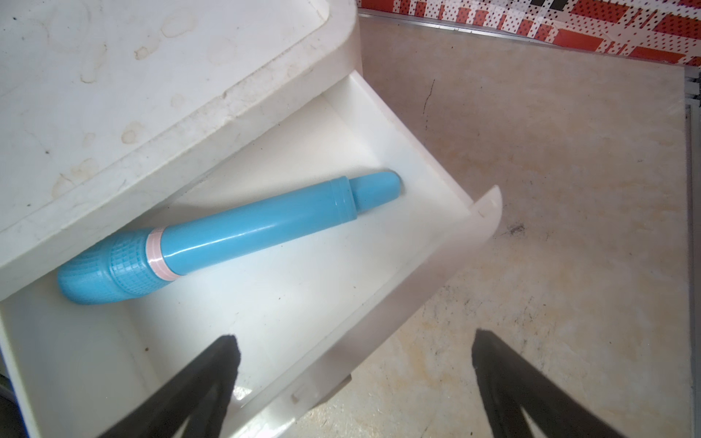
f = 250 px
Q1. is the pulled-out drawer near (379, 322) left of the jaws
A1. no

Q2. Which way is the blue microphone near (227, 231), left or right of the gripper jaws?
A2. left

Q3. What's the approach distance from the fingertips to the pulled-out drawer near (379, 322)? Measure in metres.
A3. ~0.027 metres

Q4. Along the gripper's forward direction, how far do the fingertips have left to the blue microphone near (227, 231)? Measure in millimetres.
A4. ~83 millimetres

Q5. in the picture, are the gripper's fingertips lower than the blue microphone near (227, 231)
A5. yes

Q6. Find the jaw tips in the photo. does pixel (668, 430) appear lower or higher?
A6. lower

